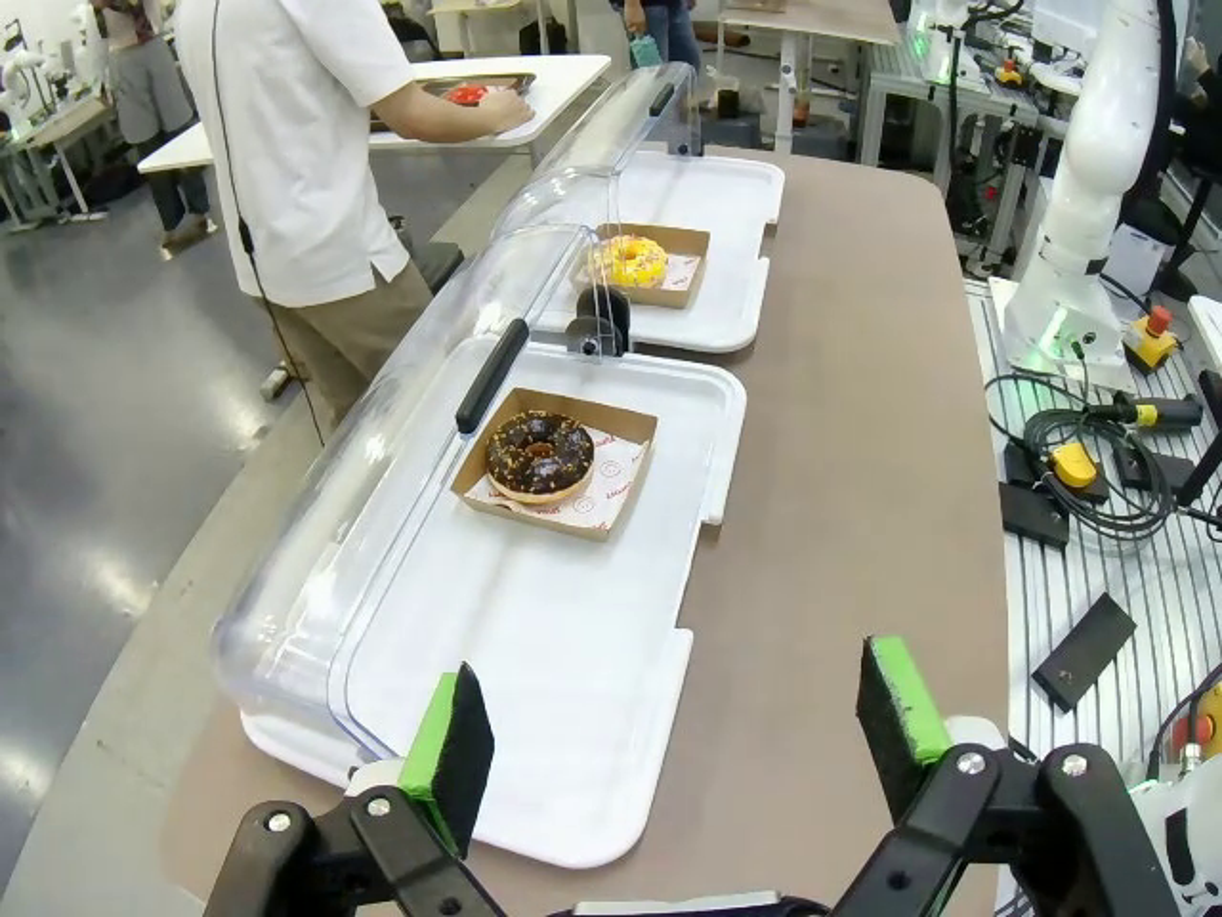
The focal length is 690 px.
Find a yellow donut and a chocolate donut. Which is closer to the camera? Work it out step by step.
Yellow donut: at (634, 258), depth ≈ 78.1 cm
Chocolate donut: at (541, 453), depth ≈ 57.8 cm
Compare the depths: 57.8 < 78.1
Closer to the camera: chocolate donut
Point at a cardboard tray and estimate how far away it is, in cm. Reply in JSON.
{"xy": [617, 421], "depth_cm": 61.3}
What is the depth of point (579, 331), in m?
0.653
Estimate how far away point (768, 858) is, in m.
0.392
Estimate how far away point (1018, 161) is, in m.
2.074
